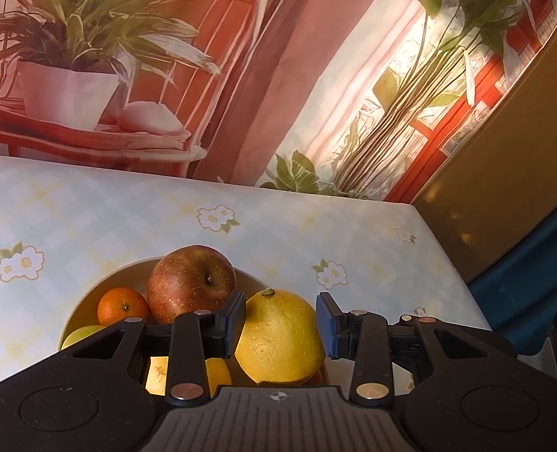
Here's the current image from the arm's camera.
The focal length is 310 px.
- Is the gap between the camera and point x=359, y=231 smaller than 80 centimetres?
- yes
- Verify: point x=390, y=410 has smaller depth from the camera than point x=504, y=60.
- yes
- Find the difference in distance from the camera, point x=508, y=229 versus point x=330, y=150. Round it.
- Just about 12 centimetres.
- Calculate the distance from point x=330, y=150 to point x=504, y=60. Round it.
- Looks like 40 centimetres.
